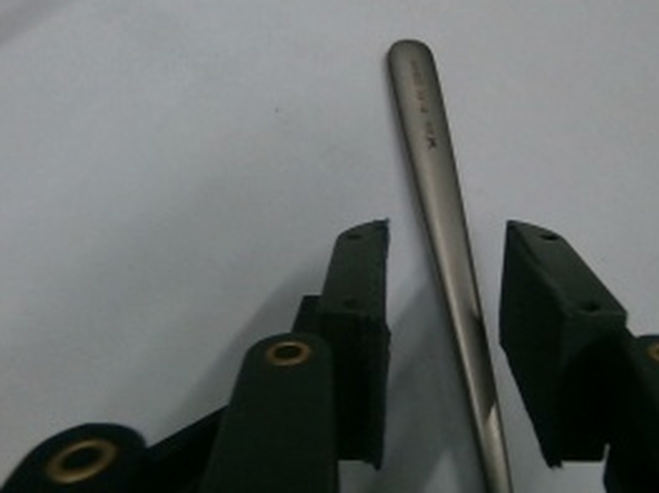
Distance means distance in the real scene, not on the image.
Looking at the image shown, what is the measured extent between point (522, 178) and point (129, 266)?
9.3 cm

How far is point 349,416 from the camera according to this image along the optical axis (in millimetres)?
76

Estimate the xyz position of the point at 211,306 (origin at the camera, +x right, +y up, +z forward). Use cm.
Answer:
(-2.4, -1.2, 11.8)

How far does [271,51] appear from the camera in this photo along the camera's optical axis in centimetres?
14.8

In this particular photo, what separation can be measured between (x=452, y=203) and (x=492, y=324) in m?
0.029

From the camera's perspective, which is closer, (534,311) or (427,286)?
(534,311)

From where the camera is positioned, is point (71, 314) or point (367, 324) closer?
point (367, 324)

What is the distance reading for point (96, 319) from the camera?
11.7 cm

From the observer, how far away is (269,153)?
0.134 metres

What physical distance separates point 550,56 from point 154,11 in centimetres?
11.1

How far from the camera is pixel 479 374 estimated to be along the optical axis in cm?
10.8

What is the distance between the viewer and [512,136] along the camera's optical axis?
0.448 feet

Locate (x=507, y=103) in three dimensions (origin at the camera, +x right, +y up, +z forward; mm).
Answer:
(48, 39, 141)

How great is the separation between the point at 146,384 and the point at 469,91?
105 mm

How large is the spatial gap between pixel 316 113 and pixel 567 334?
0.090 m

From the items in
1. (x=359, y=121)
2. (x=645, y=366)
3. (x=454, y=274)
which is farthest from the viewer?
(x=359, y=121)

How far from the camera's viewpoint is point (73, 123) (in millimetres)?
137

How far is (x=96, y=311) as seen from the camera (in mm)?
118

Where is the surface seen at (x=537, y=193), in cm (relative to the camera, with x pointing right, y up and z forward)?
(5.2, 1.3, 13.0)

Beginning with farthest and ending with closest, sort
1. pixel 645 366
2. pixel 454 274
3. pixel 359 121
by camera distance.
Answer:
pixel 359 121, pixel 454 274, pixel 645 366

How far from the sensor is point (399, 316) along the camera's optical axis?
11.7 centimetres

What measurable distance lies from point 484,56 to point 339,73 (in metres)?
0.042

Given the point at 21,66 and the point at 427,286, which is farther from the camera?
the point at 21,66
